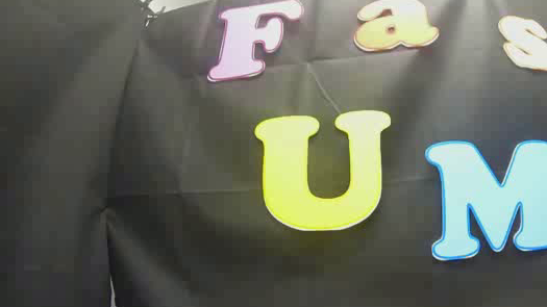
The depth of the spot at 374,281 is 24.6 in.
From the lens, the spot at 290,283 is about 26.6 in away.
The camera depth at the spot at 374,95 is 30.4 in.
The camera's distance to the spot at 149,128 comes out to 36.2 in.
